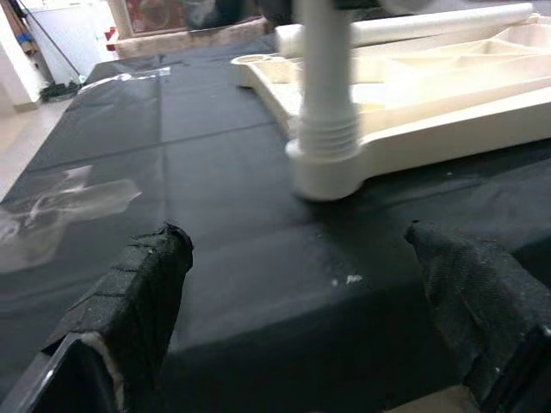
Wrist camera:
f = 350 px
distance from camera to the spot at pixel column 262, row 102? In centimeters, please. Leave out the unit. 45.6
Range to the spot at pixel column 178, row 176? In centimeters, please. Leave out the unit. 31.7
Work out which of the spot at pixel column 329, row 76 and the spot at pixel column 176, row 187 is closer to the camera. spot at pixel column 329, row 76
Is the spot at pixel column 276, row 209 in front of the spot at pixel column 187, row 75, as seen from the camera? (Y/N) Y
